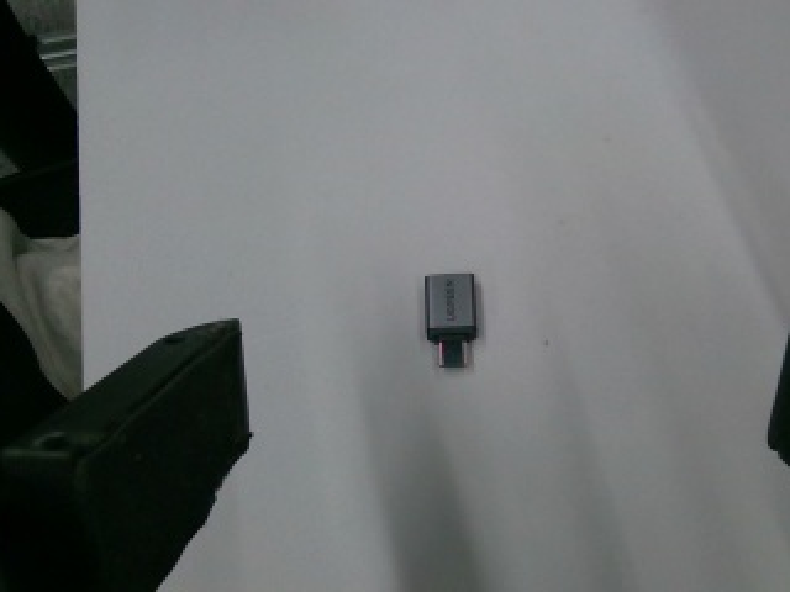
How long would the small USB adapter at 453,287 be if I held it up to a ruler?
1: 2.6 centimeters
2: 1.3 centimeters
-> 1
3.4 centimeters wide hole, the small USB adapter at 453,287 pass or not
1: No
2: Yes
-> 2
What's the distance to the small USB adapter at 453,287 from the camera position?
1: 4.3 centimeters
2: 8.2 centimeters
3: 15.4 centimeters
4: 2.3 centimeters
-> 3
